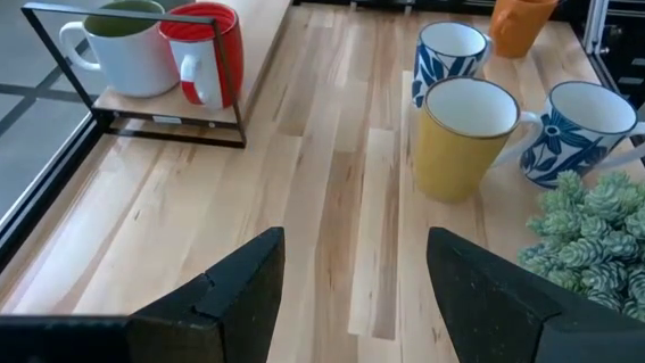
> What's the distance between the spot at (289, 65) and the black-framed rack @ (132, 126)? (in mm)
258 mm
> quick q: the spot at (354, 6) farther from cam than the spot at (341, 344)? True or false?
true
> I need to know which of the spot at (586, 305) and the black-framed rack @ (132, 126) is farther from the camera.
the black-framed rack @ (132, 126)
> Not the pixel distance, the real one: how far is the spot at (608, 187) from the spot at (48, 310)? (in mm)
511 mm
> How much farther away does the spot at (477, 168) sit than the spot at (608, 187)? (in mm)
99 mm
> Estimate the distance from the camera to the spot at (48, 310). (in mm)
358 mm
